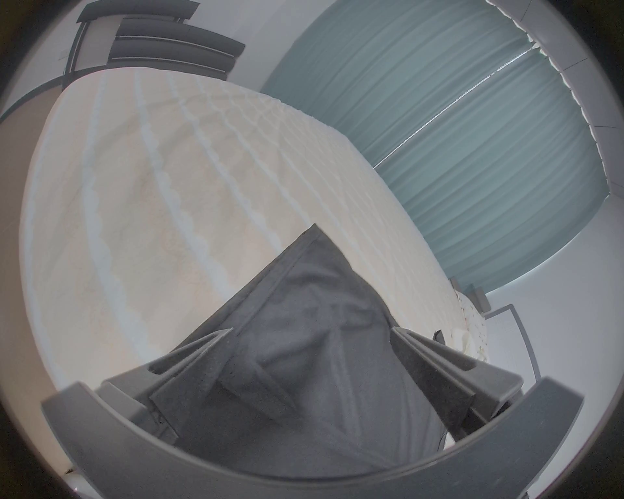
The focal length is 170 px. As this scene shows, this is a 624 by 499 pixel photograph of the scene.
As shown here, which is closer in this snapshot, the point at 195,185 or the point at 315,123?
the point at 195,185

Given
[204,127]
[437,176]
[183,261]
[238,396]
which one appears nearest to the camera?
[238,396]

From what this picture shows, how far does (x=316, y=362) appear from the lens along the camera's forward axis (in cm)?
13.9

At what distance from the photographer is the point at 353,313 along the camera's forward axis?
0.205 m

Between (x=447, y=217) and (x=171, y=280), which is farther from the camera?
(x=447, y=217)

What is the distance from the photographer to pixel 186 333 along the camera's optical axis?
0.312 ft

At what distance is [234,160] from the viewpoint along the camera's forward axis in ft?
0.695

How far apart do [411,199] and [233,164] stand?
1.588 metres

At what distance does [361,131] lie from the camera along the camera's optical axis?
1.336 meters

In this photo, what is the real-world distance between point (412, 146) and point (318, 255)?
5.177 feet

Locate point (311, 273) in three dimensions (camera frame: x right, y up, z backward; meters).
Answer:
(0.001, -0.027, -0.194)

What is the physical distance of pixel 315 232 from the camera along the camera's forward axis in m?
0.240

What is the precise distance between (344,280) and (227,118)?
1.178ft

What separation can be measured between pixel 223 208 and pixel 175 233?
5.9cm

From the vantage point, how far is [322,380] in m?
0.133

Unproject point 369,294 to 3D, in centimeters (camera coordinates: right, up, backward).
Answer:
(8.9, -6.8, -24.7)

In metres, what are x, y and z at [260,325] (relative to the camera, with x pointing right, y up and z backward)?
(-0.041, -0.061, -0.127)

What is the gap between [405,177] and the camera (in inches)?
51.97

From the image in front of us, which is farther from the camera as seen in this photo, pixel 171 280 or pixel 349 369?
pixel 349 369

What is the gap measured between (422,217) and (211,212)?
168.8 cm

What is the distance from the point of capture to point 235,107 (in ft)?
0.969

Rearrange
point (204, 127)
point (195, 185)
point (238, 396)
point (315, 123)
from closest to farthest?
point (238, 396) < point (195, 185) < point (204, 127) < point (315, 123)

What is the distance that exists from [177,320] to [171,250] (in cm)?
5.5
